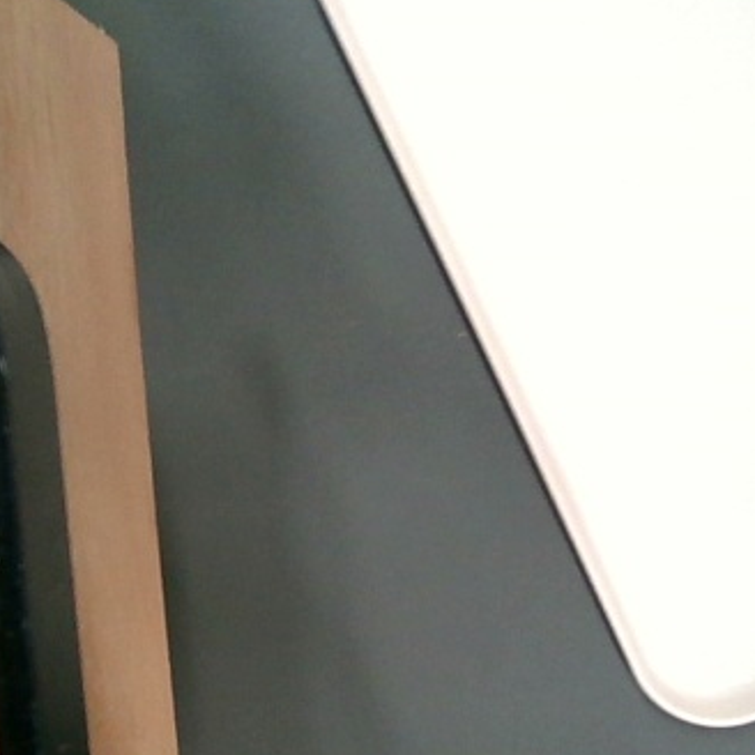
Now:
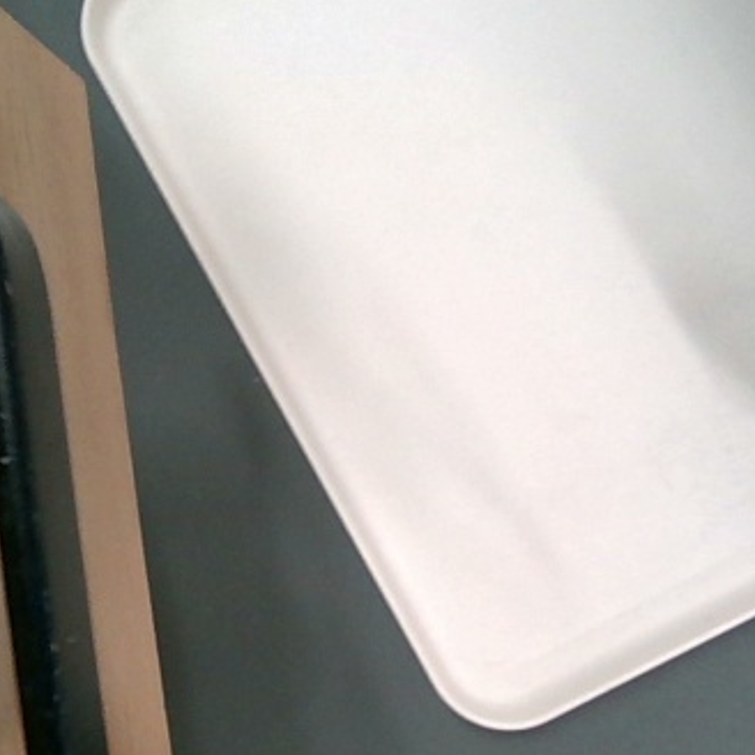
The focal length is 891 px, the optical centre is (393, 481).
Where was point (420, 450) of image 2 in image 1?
[639, 425]
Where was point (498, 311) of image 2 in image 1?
[743, 281]
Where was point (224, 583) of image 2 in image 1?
[410, 549]
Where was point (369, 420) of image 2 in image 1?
[586, 388]
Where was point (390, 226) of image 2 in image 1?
[630, 177]
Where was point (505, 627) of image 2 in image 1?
[713, 619]
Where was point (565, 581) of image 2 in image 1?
out of view
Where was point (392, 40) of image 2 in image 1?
out of view
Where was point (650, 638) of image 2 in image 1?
out of view
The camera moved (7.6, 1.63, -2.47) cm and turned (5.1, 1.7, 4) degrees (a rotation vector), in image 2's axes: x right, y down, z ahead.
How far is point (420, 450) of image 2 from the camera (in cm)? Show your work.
Same point in image 1: (639, 425)
Lens distortion: small
With the camera's turn undone = (639, 425) rotated by (-5.1, -1.7, -4) degrees = (609, 489)
Shift in x = 609 - 420 = 189 px
Pixels from centre = 609 - 393 = 216 px
Depth = (focal length · move right - pixels from centre · move ahead) / shift = (891 · 7.6 - 216 · (-2.47)) / 189 = (6771.6 - (-533.52)) / 189 = 7305.12 / 189 = 38.7 cm
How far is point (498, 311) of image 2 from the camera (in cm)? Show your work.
Same point in image 1: (743, 281)
Lens distortion: small
With the camera's turn undone = (743, 281) rotated by (-5.1, -1.7, -4) degrees = (696, 342)
Shift in x = 696 - 498 = 198 px
Pixels from centre = 696 - 393 = 303 px
Depth = (focal length · move right - pixels from centre · move ahead) / shift = (891 · 7.6 - 303 · (-2.47)) / 198 = (6771.6 - (-748.41)) / 198 = 7520.01 / 198 = 38.0 cm
